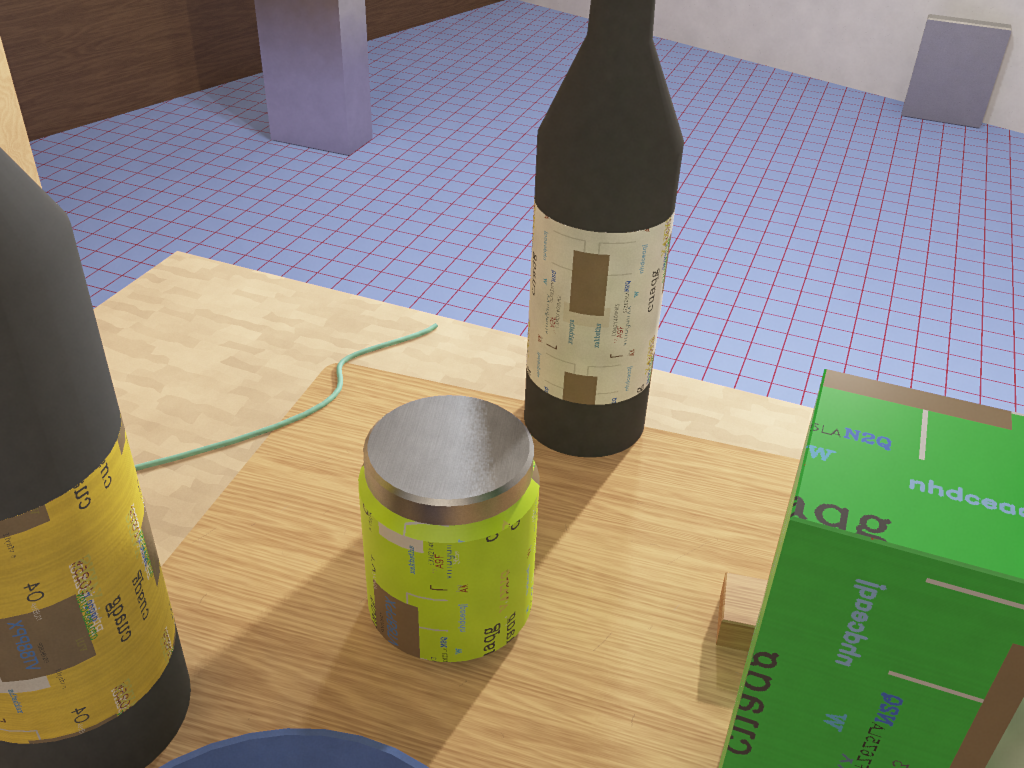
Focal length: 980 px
Need to know the nearer one: the jar at 449,526 or the spot at pixel 755,219.
The jar at 449,526

Compute the depth of the spot at pixel 555,432 in camera coordinates.
58.5 cm

Give me the direct distance from the jar at 449,526 to the spot at pixel 858,186.
233.9 cm

